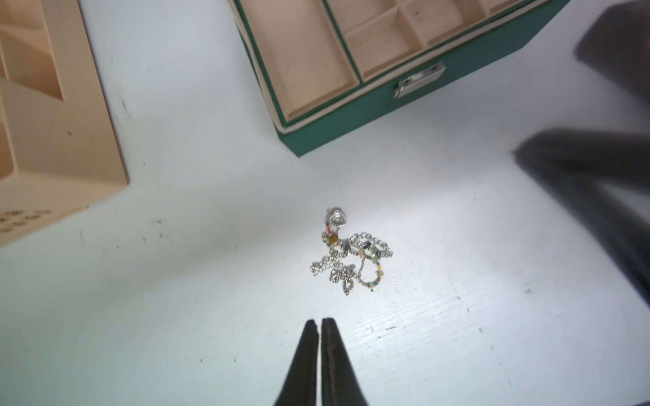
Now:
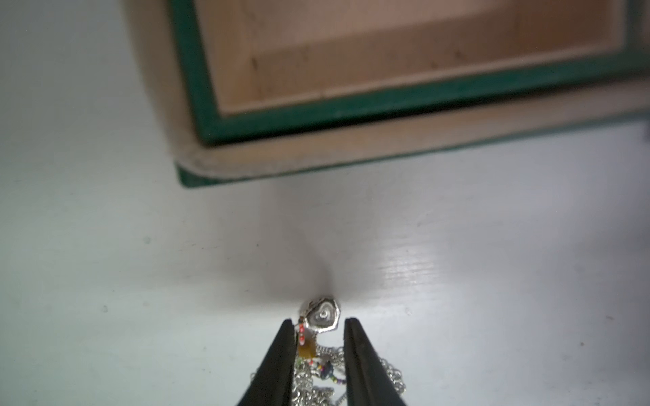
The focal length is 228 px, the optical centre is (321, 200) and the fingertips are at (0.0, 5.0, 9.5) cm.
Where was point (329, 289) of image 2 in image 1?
[337, 204]
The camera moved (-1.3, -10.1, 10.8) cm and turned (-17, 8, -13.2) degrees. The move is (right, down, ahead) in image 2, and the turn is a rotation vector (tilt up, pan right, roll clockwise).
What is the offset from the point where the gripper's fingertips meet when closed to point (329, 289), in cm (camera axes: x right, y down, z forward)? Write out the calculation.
In image 1: (337, 204)
Lens distortion: small
Corrected for the turn = (337, 204) rotated by (17, -8, 13.2) degrees = (312, 135)
Parallax in y = 135 - 289 = -154 px
Pixels from centre = 135 - 200 = -65 px
Depth = (focal length * move down - pixels from centre * move ahead) / parallax = (228 * (-10.1) - (-65) * 10.8) / (-154) = (-2302.8 - (-702)) / (-154) = -1600.8 / (-154) = 10.4 cm
Right of the camera ≈ 0.4 cm
Down from the camera ≈ 3.8 cm
From the fingertips = (right, down, depth) - fingertips = (0.4, 3.8, 10.4) - (0.0, 5.0, 9.5) = (0.4, -1.2, 0.9) cm
Between the fingers? maybe
